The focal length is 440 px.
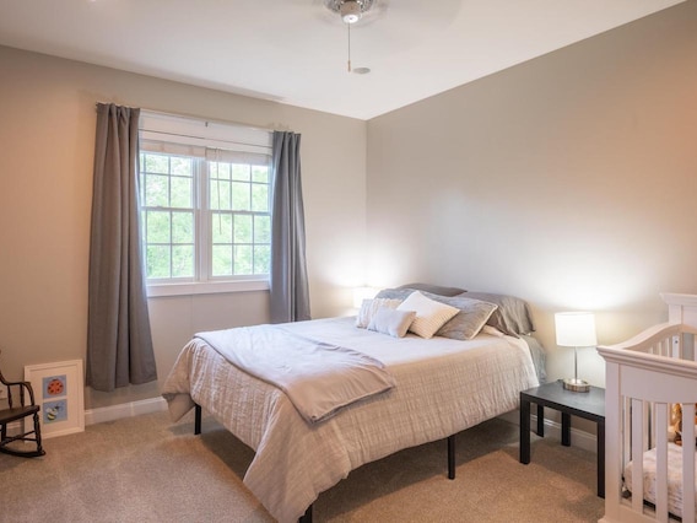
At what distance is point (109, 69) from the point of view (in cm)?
327

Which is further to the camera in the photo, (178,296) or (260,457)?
(178,296)

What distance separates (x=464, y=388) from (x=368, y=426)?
2.41ft

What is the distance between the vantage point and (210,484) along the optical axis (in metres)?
2.42

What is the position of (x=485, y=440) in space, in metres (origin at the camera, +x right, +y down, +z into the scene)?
(0.94, 1.23, 3.07)

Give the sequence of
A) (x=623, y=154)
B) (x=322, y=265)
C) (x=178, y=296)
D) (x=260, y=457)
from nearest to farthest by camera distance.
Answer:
1. (x=260, y=457)
2. (x=623, y=154)
3. (x=178, y=296)
4. (x=322, y=265)

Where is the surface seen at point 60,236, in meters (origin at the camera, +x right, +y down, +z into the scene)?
(-2.09, -0.18, 3.11)

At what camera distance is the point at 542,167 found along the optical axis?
3.23 metres

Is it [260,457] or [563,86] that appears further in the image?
[563,86]

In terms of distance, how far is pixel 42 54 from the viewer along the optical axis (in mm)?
3020

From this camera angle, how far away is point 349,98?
407cm

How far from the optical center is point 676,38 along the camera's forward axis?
8.47ft

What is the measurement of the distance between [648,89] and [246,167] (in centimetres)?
305

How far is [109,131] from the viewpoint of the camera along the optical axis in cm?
322

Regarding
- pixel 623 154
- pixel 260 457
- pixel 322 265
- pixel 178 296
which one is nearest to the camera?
pixel 260 457

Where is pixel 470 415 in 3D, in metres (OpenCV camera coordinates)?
(0.71, 0.89, 2.57)

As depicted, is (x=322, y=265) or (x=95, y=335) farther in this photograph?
(x=322, y=265)

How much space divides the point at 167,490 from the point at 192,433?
2.43ft

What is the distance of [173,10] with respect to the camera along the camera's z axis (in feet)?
8.17

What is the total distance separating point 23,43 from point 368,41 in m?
2.32

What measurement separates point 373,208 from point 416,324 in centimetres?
191

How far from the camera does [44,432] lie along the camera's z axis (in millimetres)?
2988

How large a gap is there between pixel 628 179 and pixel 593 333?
979mm
